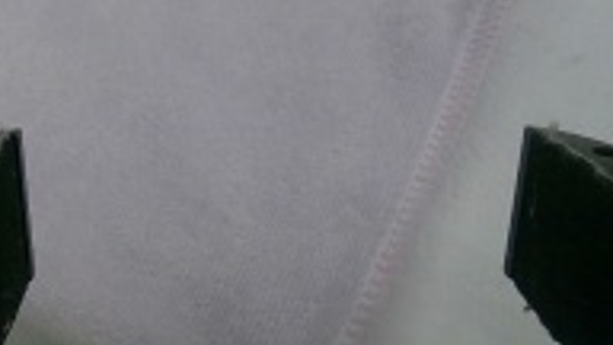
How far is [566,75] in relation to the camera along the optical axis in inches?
7.35

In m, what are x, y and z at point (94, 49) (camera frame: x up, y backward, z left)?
(0.035, -0.190, 0.060)

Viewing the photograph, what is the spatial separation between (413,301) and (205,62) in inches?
3.33

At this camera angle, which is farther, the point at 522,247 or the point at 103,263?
the point at 103,263

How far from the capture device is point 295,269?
0.491 feet

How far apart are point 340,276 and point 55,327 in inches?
2.37

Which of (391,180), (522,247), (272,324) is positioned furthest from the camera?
(391,180)

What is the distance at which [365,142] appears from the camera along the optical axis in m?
0.171

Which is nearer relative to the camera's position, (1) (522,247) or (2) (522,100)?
(1) (522,247)

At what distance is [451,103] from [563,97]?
1.07 inches

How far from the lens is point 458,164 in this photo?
168 millimetres

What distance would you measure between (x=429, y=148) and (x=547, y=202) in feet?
0.235

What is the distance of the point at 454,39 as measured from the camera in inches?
7.62

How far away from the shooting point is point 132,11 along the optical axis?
0.200 m

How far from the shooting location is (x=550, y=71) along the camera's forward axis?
0.187 metres

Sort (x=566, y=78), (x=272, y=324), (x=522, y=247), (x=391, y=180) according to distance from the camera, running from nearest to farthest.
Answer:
(x=522, y=247)
(x=272, y=324)
(x=391, y=180)
(x=566, y=78)

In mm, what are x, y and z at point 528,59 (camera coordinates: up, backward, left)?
(30, -190, -56)

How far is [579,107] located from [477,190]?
1.50 inches

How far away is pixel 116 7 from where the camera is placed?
0.200 metres

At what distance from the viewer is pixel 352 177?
0.541 ft

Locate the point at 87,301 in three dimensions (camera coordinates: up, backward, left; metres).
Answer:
(-0.027, -0.143, 0.046)

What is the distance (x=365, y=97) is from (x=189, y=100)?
0.147 ft

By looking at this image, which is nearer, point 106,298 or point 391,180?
point 106,298
